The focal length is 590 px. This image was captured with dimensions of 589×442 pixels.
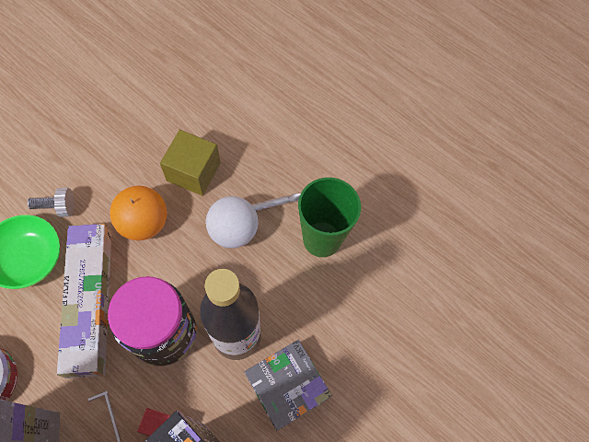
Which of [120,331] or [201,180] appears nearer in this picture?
[120,331]

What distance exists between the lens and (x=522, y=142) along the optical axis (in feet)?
2.785

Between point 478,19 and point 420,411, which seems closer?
point 420,411

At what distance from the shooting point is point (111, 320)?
2.017 ft

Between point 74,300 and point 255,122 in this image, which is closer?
point 74,300

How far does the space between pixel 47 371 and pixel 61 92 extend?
0.400 meters

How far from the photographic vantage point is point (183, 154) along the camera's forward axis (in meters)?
0.761

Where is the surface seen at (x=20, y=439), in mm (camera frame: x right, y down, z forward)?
(-268, 214, 573)

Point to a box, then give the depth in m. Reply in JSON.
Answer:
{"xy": [85, 302], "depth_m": 0.703}

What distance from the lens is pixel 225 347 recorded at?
640 mm

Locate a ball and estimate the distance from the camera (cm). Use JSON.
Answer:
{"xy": [232, 222], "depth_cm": 71.8}

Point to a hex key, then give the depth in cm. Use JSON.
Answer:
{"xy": [109, 411], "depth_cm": 68.8}

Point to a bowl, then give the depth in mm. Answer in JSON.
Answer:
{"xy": [27, 250], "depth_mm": 758}

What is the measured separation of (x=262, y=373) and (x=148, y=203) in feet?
0.818

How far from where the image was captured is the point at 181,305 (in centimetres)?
64.0

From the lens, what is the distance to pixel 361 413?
27.56 inches

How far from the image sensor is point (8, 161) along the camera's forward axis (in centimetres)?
80.9

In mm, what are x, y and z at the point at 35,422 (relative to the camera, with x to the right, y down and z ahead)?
(-272, 211, 613)

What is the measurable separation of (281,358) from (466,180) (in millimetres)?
362

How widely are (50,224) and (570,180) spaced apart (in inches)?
27.95

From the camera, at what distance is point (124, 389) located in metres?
0.701
